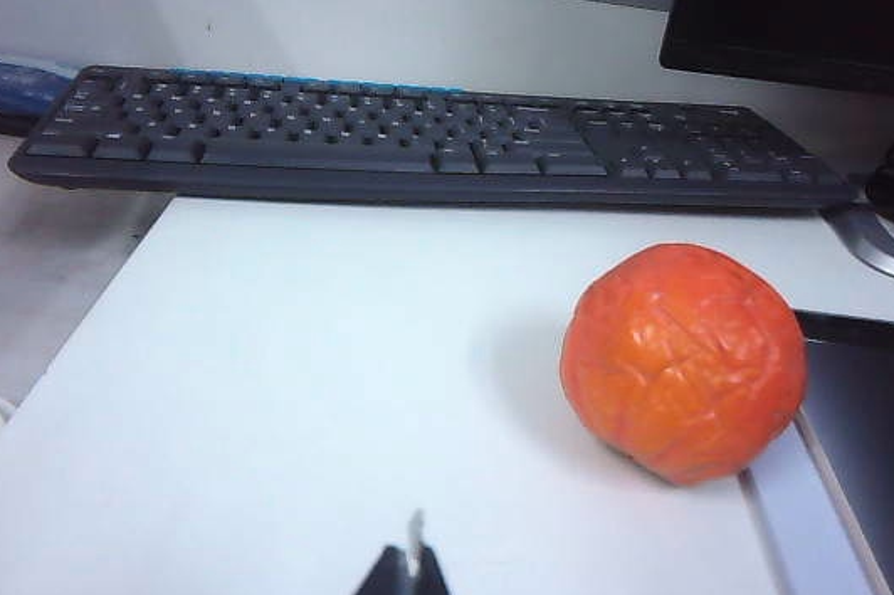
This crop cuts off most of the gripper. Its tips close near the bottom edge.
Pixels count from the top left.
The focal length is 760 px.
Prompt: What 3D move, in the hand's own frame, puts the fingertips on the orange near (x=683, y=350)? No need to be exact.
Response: Right by 6 cm; down by 5 cm; forward by 12 cm

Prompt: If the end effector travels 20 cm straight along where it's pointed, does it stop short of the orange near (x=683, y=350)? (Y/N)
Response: N

